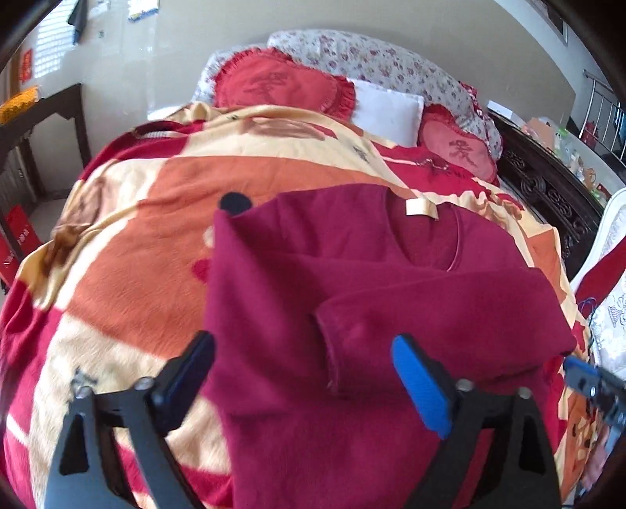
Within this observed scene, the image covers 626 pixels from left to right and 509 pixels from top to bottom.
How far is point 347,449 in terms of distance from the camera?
12.5 centimetres

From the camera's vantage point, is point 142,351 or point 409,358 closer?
point 409,358

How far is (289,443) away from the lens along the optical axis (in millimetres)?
123

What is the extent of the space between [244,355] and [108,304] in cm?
12.5

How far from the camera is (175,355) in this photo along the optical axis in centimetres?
14.9

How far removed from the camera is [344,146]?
32.5 cm

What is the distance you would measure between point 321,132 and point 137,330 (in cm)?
35.6

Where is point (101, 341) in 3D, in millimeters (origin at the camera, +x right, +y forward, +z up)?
(-156, 132, -58)

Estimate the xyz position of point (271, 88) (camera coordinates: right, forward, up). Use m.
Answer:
(-0.089, 0.542, 0.513)

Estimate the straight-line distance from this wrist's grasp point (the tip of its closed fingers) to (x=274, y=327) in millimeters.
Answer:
29

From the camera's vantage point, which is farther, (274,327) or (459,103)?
(459,103)

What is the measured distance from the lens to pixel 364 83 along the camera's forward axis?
0.608 m

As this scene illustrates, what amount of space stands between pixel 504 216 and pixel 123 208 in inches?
22.38

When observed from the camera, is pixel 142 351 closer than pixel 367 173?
Yes

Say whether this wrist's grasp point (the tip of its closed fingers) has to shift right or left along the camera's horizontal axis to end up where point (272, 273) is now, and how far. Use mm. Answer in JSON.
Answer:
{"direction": "left", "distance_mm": 23}

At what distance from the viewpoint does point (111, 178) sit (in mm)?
230

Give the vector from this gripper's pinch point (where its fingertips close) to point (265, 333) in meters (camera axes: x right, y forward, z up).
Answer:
(-0.024, 0.021, -0.008)

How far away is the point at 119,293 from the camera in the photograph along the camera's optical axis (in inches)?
6.16

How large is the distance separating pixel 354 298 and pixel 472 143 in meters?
0.941

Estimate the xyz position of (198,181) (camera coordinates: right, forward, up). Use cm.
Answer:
(-11.4, 23.4, 9.5)

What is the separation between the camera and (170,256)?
194 millimetres

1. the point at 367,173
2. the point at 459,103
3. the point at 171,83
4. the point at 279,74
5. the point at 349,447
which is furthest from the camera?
the point at 171,83

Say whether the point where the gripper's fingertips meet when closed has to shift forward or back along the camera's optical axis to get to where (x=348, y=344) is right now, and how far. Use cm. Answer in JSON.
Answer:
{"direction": "forward", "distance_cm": 2.3}

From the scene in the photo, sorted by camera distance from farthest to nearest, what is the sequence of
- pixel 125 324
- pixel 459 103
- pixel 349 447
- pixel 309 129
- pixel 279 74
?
1. pixel 459 103
2. pixel 279 74
3. pixel 309 129
4. pixel 125 324
5. pixel 349 447

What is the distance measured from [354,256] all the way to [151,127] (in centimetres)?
43.1

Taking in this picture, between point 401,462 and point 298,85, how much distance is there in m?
0.790

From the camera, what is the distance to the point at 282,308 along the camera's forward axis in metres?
0.159
